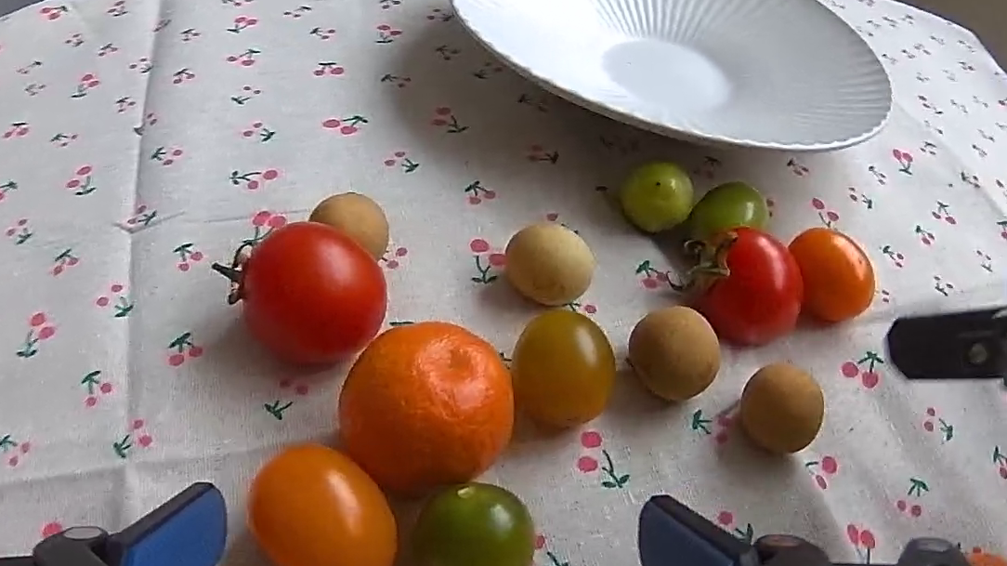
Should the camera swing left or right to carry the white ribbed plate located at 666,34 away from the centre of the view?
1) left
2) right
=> 1)
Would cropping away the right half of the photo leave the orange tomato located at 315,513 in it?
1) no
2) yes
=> 2)
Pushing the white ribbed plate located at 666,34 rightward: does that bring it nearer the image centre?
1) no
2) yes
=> 1)
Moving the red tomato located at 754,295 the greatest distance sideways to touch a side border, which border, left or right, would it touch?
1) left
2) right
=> 1)
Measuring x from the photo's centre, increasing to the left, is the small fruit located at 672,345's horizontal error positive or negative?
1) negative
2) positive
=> 1)
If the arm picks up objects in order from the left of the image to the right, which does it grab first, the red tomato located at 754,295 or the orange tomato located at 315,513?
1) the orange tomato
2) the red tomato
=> 1)
